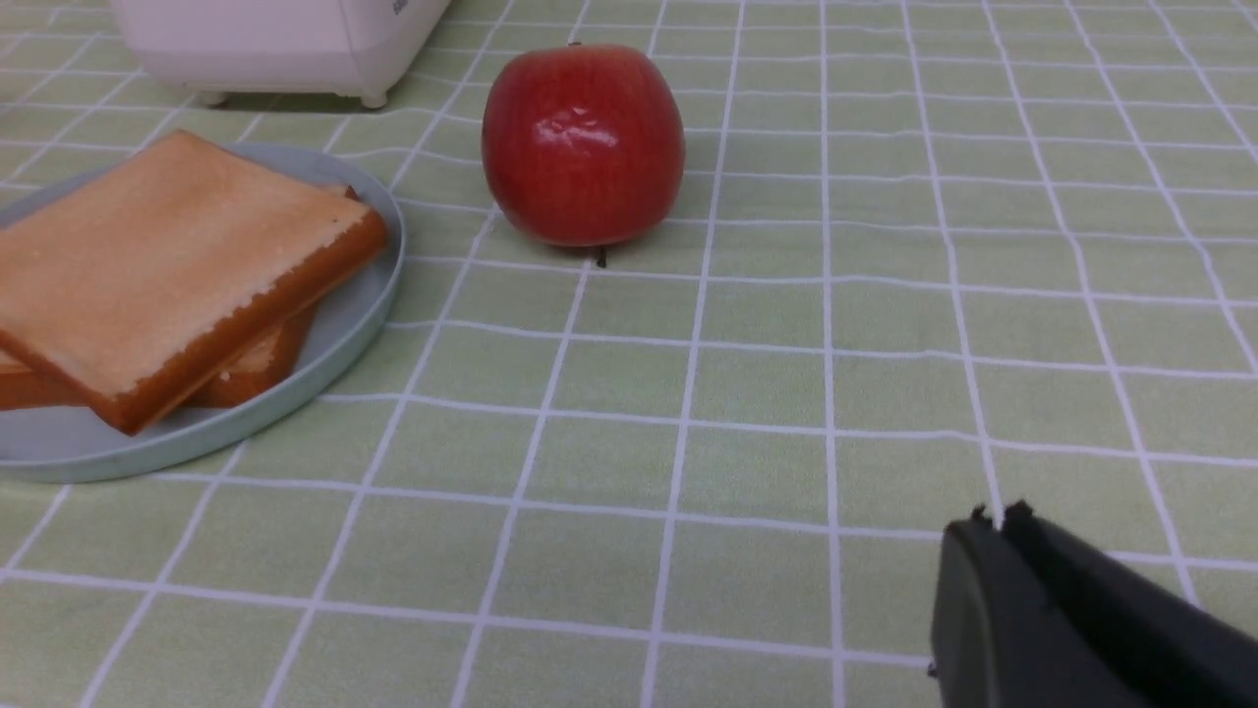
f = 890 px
Q1. To put the plate @ (63,448) where the red apple @ (583,139) is, should it go right or left in the photo?
[A] left
[B] right
A1. B

Q2. Which way in the image, up or down, should the robot move the red apple @ (583,139) to put it at the plate @ (63,448)?
[A] down
[B] up
A2. A

Q3. Would the red apple @ (583,139) turn out too wide for fingers spreading to 2 inches?
[A] Yes
[B] No
A3. A

